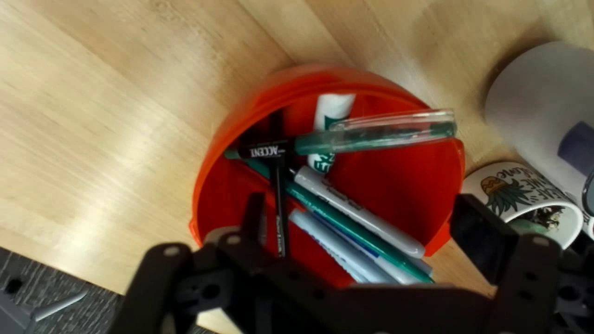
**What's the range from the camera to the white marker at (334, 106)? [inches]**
6.3 inches.

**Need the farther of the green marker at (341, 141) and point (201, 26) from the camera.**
Point (201, 26).

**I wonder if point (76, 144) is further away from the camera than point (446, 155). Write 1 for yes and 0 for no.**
1

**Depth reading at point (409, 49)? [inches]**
8.4 inches.

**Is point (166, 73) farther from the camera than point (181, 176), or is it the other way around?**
Point (181, 176).

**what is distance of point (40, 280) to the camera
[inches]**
68.9 inches.

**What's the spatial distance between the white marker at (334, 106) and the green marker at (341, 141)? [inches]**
0.7 inches.

